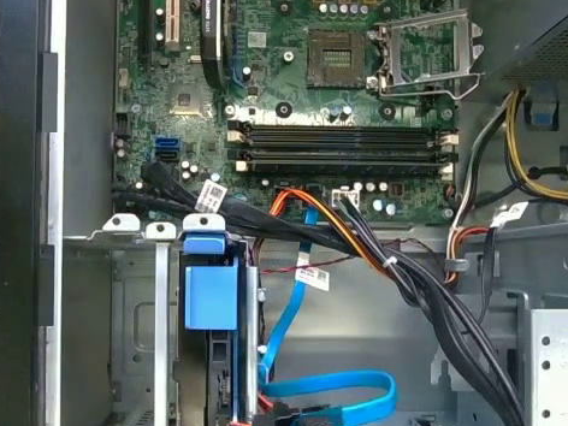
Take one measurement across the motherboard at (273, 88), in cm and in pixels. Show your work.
Physical size ≈ 24.1 cm
Endpoints: (117, 84), (460, 93)
Size in pixels = √((460 - 117)² + (93 - 84)²) = 343 px
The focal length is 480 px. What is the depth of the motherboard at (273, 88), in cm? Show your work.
Depth = focal length × physical size / size in pixels = 480 × 24.1 / 343 = 33.7 cm
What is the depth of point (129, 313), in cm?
35.0
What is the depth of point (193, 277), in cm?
19.8
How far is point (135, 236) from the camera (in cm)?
21.0
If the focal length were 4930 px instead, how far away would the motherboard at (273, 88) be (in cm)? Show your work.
Depth = focal length × physical size / size in pixels = 4930 × 24.1 / 343 = 346.4 cm
